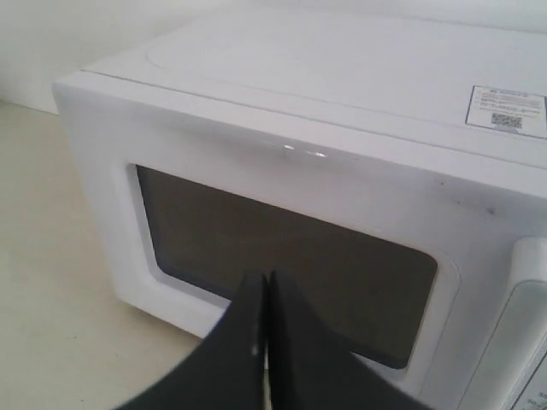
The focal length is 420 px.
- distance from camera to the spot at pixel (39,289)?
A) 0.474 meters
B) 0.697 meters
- A) 0.474 meters
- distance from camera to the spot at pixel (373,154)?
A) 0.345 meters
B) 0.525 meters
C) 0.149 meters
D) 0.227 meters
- D) 0.227 meters
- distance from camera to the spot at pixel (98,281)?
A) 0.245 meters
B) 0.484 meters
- B) 0.484 meters
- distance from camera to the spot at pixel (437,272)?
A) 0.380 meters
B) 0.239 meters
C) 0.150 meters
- B) 0.239 meters
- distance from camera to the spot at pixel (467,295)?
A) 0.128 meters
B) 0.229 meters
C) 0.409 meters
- B) 0.229 meters
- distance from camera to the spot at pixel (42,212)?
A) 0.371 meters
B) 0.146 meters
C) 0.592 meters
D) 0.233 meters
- C) 0.592 meters
